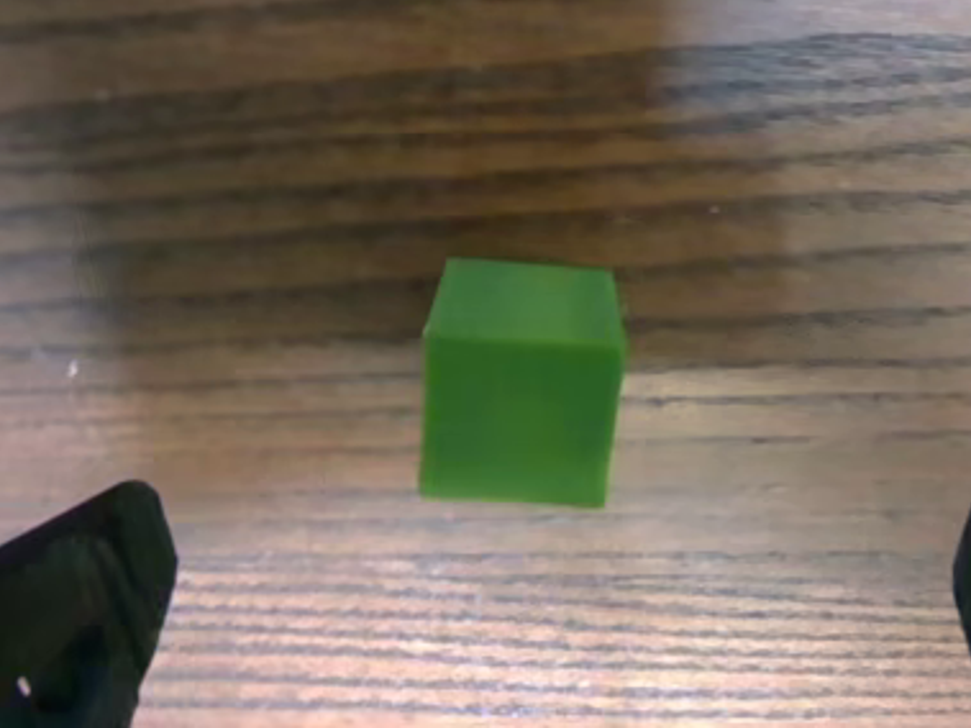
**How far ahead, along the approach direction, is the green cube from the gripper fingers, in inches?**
0.7 in.

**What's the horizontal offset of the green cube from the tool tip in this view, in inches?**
Left 0.2 in.

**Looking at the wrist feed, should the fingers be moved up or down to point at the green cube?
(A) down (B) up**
(B)

